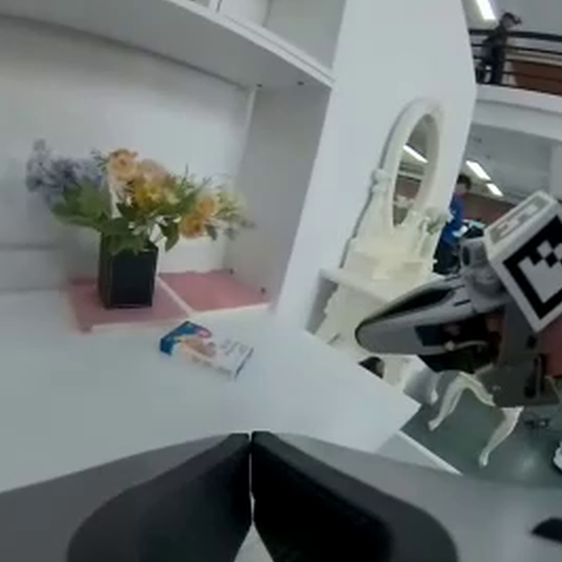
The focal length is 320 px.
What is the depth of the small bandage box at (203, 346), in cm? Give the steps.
True size ≈ 13.5 cm
Endpoints: (168, 333), (245, 362)
Size in pixels = √((245 − 168)² + (362 − 333)²) = 82 px
Depth = focal length × true size / size in pixels = 320 × 13.5 / 82 = 52.7 cm
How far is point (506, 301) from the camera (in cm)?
18.9
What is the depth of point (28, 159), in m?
0.48
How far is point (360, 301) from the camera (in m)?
1.16
